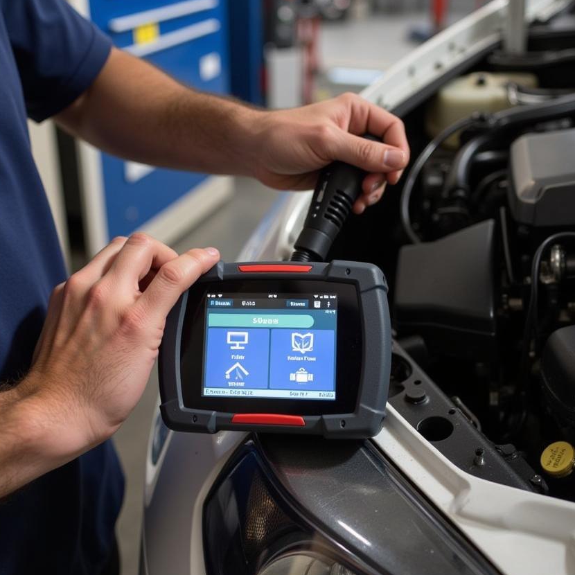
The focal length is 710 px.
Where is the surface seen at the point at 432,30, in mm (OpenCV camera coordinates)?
(1111, -1973, 5491)

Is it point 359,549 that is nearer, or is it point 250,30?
point 359,549

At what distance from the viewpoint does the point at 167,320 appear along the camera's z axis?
643 millimetres

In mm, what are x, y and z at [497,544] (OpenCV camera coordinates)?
(153, 188, 519)

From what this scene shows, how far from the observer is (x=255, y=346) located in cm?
63

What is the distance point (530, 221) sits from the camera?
75 centimetres

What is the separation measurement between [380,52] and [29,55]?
4791 mm

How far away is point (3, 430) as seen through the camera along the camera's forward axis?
536 millimetres

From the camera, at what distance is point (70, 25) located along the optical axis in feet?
3.03

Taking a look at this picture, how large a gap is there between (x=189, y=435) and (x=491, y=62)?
0.97 metres

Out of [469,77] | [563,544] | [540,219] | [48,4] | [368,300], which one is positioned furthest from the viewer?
[469,77]

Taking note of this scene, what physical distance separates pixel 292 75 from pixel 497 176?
3.09 metres

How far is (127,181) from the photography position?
258 centimetres

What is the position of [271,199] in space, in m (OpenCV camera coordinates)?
(-0.08, -0.42, 3.40)

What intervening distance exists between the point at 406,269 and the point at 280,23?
11.5 feet

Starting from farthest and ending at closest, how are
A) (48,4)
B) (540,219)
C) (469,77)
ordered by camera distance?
(469,77)
(48,4)
(540,219)

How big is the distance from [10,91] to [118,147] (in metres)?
0.26

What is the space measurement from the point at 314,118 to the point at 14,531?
21.9 inches

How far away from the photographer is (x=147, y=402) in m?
2.06

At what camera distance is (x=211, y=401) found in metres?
0.62

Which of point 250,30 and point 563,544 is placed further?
point 250,30

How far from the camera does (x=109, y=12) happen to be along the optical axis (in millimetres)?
2321
